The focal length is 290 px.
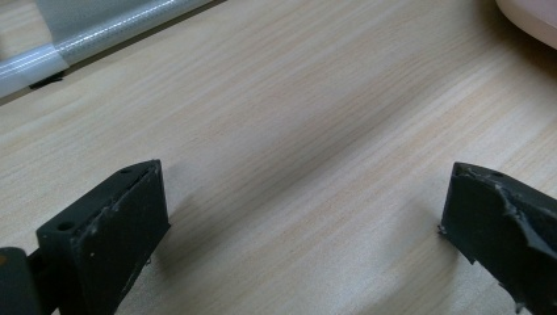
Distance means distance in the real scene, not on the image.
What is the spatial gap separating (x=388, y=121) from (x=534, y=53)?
88mm

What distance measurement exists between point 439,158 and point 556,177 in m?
0.04

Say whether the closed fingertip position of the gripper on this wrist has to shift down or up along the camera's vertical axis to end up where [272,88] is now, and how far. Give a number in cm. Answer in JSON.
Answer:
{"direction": "up", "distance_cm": 3.9}

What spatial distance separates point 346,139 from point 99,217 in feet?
0.30

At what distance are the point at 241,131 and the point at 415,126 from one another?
74 mm

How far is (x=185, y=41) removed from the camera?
141 millimetres

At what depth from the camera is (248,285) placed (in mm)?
94

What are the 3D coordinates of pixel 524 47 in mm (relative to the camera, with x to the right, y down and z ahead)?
(122, -55, 140)

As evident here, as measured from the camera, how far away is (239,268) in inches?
3.80

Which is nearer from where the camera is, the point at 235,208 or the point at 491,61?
the point at 235,208

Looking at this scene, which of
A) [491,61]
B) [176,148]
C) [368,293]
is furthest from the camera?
[491,61]

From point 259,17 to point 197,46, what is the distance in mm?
36

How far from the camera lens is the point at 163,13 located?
0.14m

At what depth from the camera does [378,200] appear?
0.11 m

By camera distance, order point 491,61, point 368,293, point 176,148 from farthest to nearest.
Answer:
point 491,61 → point 176,148 → point 368,293

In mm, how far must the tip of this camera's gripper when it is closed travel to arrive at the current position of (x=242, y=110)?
39

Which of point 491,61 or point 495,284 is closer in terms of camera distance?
point 495,284

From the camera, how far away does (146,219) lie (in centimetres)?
7.8

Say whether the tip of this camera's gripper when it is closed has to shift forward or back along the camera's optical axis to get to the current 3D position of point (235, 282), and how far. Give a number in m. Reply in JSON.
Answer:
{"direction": "back", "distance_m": 0.019}

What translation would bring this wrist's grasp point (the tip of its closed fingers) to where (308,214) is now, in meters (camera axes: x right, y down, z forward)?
(0.001, 0.013, -0.009)

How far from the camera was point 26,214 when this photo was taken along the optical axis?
0.10 meters

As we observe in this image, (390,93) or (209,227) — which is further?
(390,93)

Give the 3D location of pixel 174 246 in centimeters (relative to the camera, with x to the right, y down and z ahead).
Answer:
(-3.7, 3.1, 10.0)

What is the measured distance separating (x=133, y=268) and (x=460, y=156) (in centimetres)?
12.2

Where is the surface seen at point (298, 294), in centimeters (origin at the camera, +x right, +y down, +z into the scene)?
(0.7, 4.5, 9.3)

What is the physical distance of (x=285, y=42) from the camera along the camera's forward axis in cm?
14.2

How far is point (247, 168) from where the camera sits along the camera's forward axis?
4.43 inches
